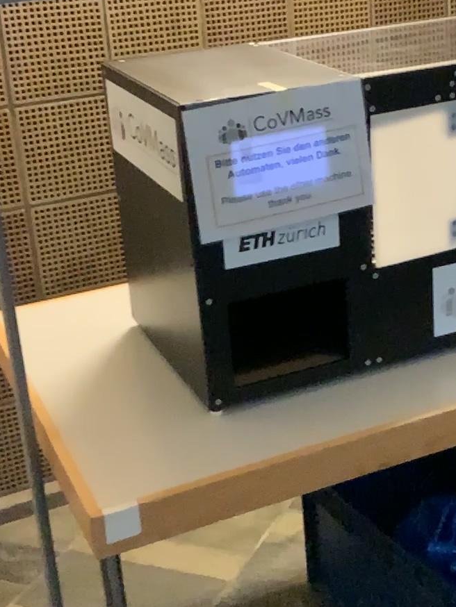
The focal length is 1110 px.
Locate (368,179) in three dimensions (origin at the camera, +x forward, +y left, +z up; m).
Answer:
(1.78, -0.23, 0.20)

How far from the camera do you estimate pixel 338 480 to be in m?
1.93

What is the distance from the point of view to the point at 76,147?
2783 millimetres

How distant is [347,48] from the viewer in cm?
190

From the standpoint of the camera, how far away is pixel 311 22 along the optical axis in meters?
2.95

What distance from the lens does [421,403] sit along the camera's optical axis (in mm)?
1808

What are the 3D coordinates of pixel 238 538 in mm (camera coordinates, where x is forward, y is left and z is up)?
(2763, -29, -570)

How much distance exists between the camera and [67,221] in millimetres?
2848

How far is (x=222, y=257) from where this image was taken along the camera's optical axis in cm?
174

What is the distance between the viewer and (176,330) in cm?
191

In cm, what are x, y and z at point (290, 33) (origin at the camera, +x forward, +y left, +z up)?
(293, -17, 72)

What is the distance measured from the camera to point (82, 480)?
5.47ft
